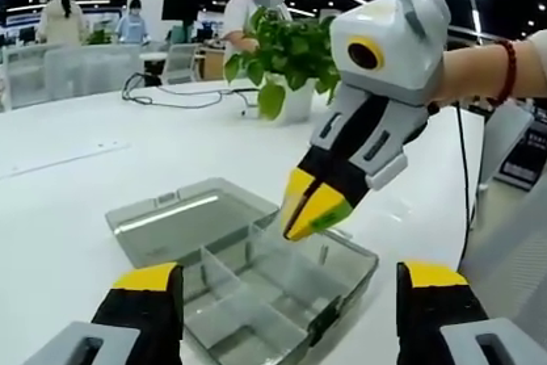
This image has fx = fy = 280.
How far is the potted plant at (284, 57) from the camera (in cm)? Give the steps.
Actual span ≈ 26.0 cm
Edge pixels: (274, 119), (290, 21)
Apparent span = √((290 - 274)² + (119 - 21)²) = 99 px
Depth = focal length · actual span / apparent span = 280 · 26.0 / 99 = 73.5 cm
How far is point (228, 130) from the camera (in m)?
0.647
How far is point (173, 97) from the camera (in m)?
0.916
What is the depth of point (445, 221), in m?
0.361
